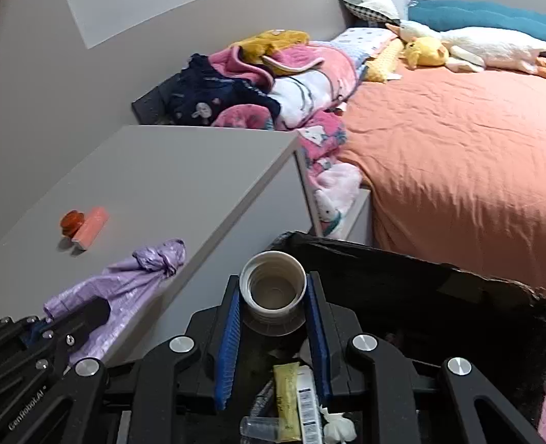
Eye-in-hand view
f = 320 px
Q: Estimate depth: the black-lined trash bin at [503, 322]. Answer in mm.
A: 288
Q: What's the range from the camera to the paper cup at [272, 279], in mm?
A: 119
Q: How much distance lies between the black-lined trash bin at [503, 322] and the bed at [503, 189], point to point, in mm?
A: 492
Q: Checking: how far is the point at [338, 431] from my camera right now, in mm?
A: 384
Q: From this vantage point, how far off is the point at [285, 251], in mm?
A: 427
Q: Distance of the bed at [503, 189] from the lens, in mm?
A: 627
